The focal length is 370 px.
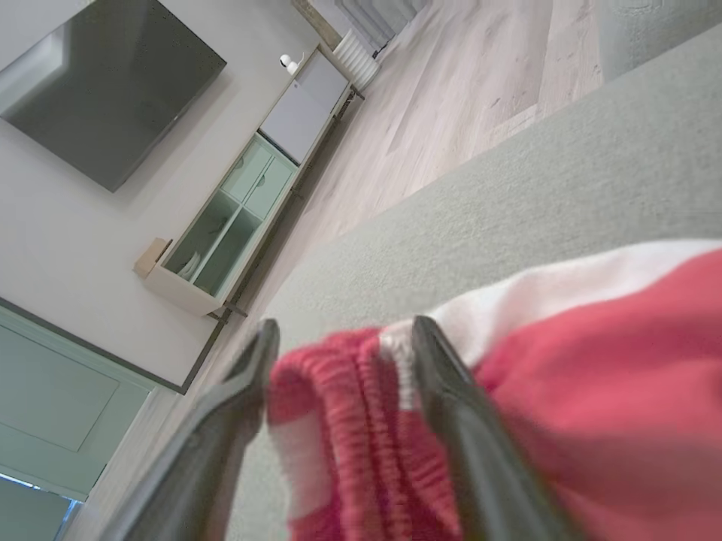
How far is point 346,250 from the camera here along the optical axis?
38.2 centimetres

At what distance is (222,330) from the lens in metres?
2.12

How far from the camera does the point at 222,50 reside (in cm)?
256.4

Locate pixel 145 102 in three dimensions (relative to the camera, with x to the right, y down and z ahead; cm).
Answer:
(-121.6, -94.9, 208.1)

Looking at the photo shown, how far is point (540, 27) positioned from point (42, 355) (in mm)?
3135

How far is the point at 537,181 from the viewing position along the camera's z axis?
21.0 centimetres

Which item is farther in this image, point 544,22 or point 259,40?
point 259,40

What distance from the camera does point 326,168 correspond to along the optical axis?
2.52 meters

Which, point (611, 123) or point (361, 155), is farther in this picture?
point (361, 155)

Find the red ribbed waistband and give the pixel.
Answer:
(340, 406)

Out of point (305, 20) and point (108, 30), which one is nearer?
point (108, 30)

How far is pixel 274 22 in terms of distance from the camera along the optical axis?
9.588ft

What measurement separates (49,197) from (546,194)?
2280 millimetres

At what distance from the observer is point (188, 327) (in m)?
2.02

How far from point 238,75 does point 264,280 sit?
5.005 feet

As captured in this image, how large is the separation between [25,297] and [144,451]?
39.03 inches

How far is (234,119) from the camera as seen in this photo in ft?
8.21

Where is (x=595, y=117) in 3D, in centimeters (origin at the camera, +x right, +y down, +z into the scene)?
(12.8, -8.3, 21.3)
